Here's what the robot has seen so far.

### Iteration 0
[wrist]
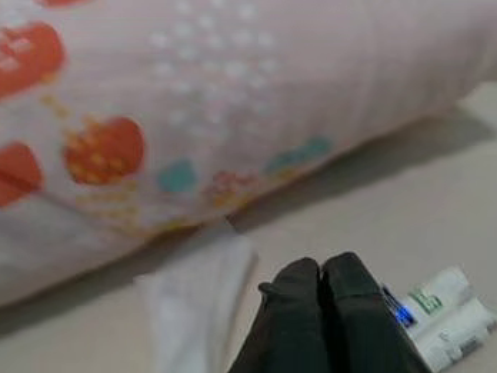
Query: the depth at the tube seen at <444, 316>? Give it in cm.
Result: About 26.5 cm.
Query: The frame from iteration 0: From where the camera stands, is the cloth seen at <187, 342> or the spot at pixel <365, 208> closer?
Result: The closer one is the cloth seen at <187, 342>.

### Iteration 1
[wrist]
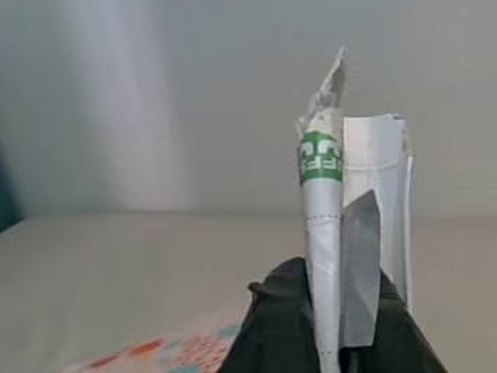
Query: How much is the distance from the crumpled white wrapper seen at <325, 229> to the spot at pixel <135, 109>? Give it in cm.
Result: Straight line: 106.2 cm.
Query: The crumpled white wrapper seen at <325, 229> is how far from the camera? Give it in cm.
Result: 8.5 cm.
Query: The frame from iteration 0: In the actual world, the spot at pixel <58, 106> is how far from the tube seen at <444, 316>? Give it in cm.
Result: Roughly 19.6 cm.
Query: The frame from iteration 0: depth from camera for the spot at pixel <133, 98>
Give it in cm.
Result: Approximately 25.7 cm.

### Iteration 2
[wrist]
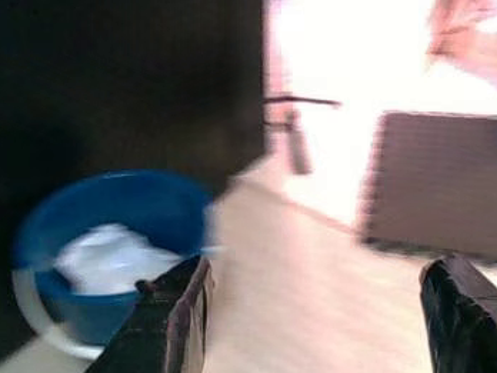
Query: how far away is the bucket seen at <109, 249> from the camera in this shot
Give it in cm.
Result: Approximately 92.1 cm.
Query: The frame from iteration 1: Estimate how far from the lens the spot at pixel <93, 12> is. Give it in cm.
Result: Looks like 105.4 cm.

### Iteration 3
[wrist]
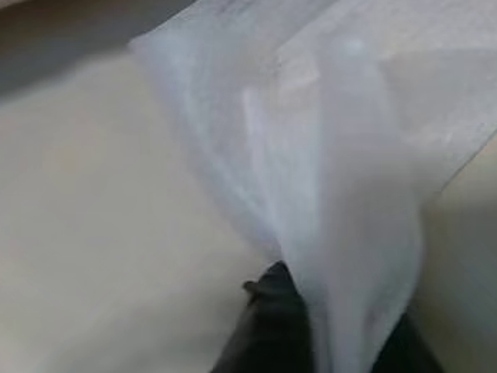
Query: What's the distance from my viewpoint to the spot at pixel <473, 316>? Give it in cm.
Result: About 8.6 cm from the camera.
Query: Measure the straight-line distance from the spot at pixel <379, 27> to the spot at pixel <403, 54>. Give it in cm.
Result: The distance is about 0.9 cm.
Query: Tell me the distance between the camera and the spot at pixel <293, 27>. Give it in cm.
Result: Roughly 11.7 cm.

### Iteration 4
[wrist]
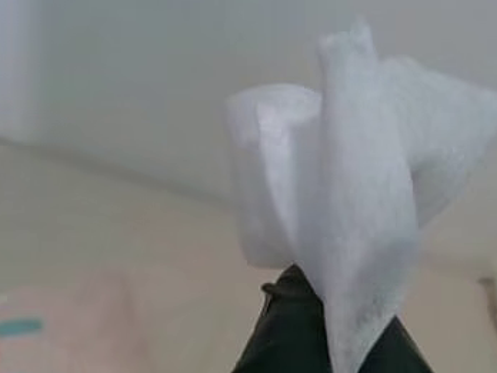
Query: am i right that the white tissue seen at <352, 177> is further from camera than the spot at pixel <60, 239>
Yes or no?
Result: No

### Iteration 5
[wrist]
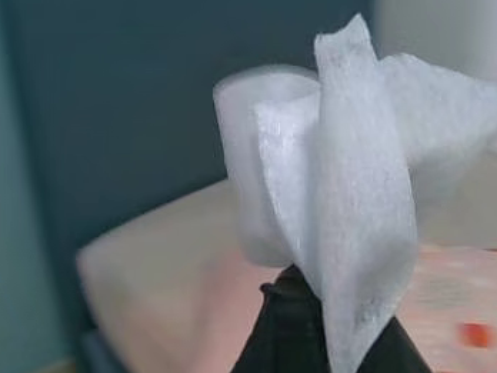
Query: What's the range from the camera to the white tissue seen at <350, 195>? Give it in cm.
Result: 7.5 cm or so.
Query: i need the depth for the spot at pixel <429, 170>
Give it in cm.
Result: Roughly 8.7 cm.
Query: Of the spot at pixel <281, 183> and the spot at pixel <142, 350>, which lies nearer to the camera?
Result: The spot at pixel <281, 183> is the nearer one.
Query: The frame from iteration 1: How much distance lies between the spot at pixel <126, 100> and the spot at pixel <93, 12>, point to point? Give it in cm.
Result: Best guess: 16.6 cm.
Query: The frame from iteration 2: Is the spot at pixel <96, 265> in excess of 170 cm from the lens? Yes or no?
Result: No
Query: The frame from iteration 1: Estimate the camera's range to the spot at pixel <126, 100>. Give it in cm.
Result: 111.1 cm, roughly.
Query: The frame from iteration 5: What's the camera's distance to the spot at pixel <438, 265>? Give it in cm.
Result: Maybe 63.9 cm.
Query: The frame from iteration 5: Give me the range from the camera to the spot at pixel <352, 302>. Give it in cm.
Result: 7.3 cm, roughly.
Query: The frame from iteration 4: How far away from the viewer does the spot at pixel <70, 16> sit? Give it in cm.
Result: Depth: 91.3 cm.
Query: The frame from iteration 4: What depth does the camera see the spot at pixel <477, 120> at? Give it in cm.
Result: Estimated at 8.8 cm.
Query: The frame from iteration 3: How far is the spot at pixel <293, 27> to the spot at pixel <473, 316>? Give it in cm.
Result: Close to 6.5 cm.
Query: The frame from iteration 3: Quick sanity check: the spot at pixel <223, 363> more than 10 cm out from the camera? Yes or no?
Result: No
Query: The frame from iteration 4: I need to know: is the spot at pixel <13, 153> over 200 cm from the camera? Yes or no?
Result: No
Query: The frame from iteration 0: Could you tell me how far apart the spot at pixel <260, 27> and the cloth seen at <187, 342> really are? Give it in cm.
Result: Roughly 15.0 cm in a straight line.
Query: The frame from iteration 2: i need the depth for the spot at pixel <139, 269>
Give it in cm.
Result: The depth is 89.0 cm.
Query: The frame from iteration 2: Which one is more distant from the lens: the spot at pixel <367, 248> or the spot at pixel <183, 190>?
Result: The spot at pixel <367, 248> is further.
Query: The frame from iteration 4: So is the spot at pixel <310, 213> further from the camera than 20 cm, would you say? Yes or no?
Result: No
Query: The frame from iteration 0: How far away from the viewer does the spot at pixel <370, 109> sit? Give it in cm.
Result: Its depth is about 29.2 cm.
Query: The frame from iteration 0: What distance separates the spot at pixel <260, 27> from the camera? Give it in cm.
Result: I'd say 26.7 cm.
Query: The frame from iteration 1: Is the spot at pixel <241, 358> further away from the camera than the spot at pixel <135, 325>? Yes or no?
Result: No
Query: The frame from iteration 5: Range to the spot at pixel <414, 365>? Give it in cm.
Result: Maybe 7.1 cm.
